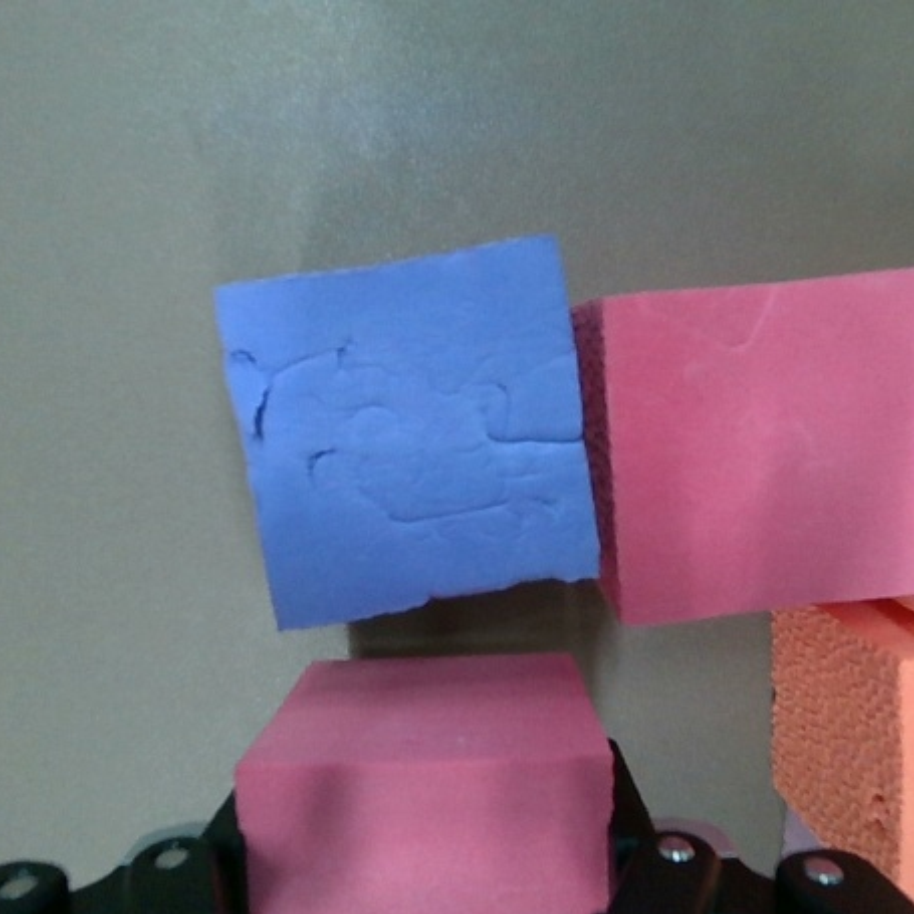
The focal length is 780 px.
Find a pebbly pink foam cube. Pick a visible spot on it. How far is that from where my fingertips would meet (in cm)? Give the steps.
Where the fingertips would meet: pixel (441, 768), depth ≈ 16.4 cm
Pebbly pink foam cube: pixel (428, 798), depth ≈ 11.6 cm
Forward = object depth - fingertip depth = 11.6 - 16.4 = -4.8 cm
Right of the fingertips ≈ 0.1 cm
Down from the fingertips ≈ -1.3 cm
Distance = √(forward² + right² + down²) = √((-4.8)² + 0.1² + (-1.3)²) = 5.0 cm
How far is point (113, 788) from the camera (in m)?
0.21
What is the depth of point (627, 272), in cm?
18.9
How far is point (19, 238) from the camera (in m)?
0.18
